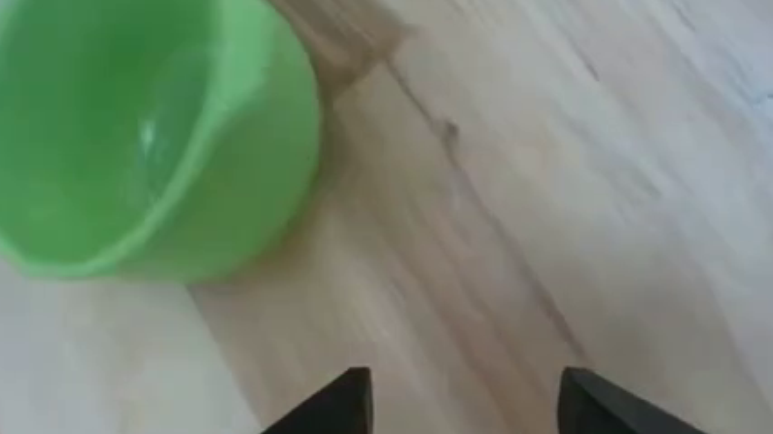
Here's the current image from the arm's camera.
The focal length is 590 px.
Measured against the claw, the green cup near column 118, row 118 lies left.
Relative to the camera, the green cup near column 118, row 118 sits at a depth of 0.15 meters.
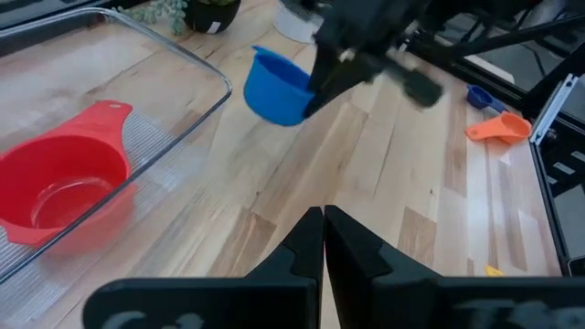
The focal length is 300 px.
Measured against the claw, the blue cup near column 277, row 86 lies left.
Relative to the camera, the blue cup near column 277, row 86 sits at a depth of 0.27 meters.
